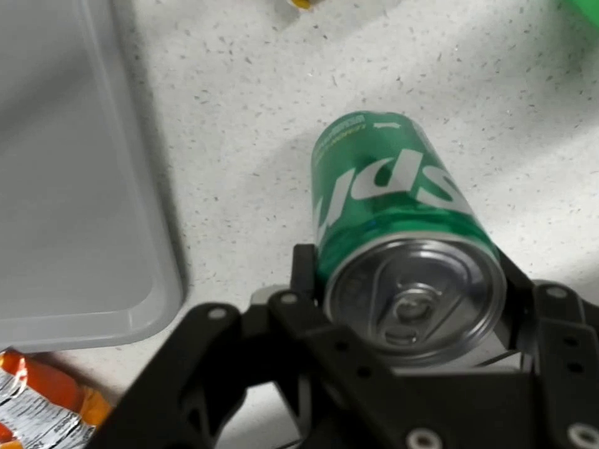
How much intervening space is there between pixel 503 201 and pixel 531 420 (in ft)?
0.800

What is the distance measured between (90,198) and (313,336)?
0.710 ft

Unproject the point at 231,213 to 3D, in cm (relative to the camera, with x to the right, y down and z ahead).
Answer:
(-4.3, -0.7, 28.8)

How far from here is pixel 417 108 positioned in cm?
25.1

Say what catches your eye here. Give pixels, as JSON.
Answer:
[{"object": "green Sprite can", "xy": [394, 175]}]

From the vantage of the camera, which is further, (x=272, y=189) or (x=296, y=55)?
(x=272, y=189)

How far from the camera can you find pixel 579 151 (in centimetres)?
27.9

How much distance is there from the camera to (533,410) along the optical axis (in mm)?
83

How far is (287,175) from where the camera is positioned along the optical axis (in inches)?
10.75

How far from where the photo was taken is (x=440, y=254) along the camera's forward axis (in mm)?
133

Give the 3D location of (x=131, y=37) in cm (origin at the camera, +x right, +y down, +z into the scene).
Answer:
(-8.0, -8.9, 21.7)

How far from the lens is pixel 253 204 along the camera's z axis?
0.285 m

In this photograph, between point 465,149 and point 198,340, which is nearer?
point 198,340

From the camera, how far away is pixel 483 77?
24.3cm

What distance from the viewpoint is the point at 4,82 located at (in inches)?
8.81

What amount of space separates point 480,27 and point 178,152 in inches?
6.81

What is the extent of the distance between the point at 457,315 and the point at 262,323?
0.064 meters

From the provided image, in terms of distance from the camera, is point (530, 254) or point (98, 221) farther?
point (530, 254)
